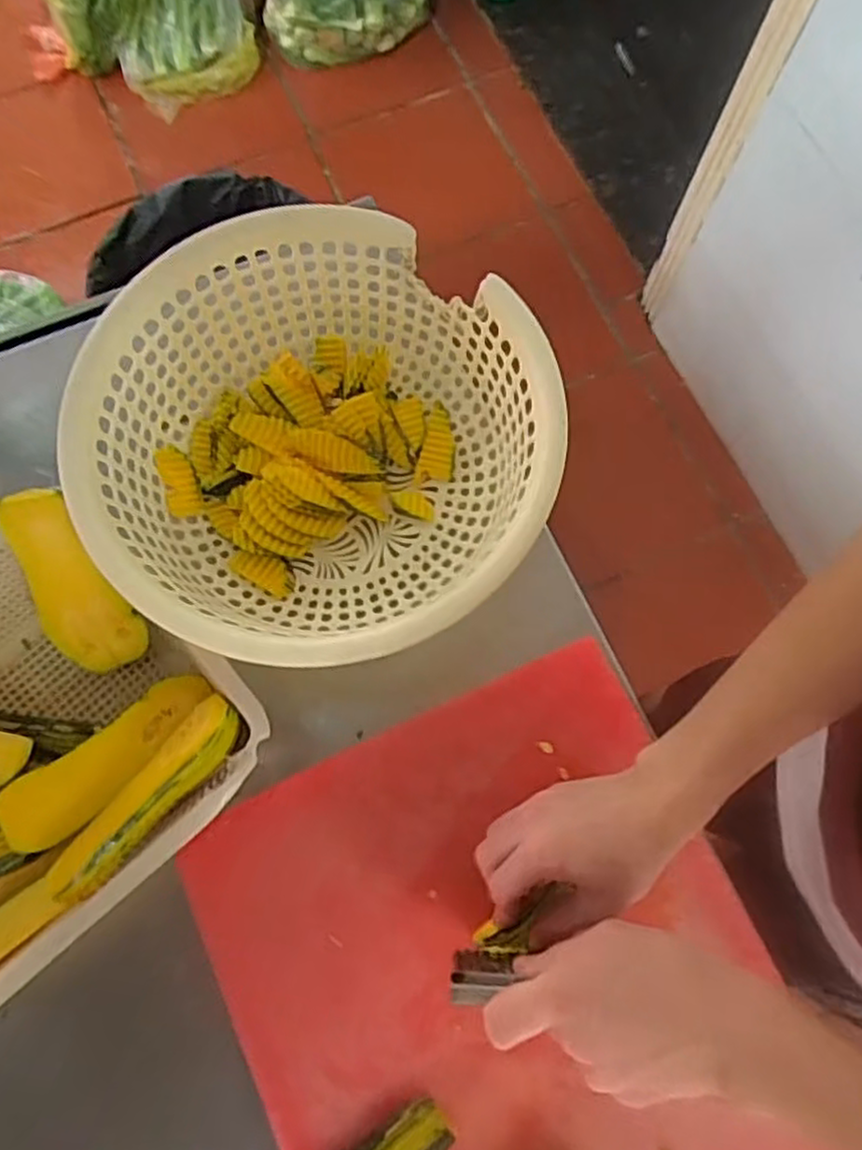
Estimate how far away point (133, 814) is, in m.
0.467
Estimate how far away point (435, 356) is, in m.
0.496
